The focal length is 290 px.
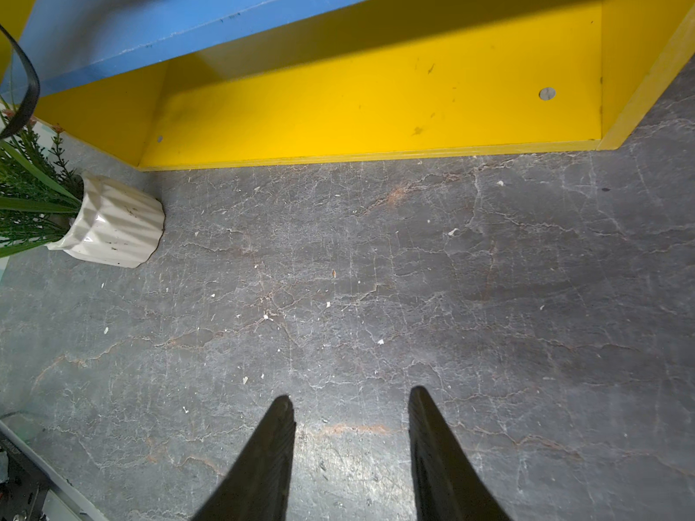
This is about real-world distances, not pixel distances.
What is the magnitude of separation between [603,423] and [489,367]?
6.1 centimetres

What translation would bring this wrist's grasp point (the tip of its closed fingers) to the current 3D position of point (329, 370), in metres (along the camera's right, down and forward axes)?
(-0.014, 0.035, 0.140)

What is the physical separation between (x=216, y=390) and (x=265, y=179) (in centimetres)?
19.9

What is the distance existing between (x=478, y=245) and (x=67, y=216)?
0.395m

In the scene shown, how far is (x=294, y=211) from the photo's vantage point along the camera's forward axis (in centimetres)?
28.3

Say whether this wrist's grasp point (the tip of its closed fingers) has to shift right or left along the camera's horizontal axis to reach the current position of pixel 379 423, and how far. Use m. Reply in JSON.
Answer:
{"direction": "right", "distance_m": 0.023}

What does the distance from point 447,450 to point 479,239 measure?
16.9 centimetres

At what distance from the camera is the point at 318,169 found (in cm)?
28.2

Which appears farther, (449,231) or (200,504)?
(200,504)

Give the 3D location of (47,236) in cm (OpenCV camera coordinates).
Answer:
(-30.4, -2.3, 29.1)

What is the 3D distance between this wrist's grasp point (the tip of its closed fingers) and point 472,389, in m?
0.134

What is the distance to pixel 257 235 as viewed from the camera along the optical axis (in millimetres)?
294

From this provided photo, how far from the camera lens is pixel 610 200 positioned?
0.188 meters

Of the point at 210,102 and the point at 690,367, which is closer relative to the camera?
the point at 690,367

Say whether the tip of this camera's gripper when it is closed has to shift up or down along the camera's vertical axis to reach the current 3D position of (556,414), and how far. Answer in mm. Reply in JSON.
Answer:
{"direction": "down", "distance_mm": 37}

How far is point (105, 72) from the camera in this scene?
0.674 ft

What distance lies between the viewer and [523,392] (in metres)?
0.186

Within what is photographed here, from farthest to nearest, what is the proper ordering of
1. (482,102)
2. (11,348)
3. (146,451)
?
1. (11,348)
2. (146,451)
3. (482,102)

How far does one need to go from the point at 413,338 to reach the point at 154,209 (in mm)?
329

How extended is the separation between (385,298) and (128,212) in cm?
29.5

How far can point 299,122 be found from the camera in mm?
291

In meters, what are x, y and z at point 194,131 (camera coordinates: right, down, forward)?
(-0.190, -0.149, 0.355)

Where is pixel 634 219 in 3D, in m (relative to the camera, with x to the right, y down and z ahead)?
(0.177, -0.023, 0.181)

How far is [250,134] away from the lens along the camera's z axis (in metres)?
0.316

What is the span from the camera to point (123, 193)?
319mm

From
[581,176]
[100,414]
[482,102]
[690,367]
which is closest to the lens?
[690,367]

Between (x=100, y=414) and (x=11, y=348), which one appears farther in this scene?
(x=11, y=348)
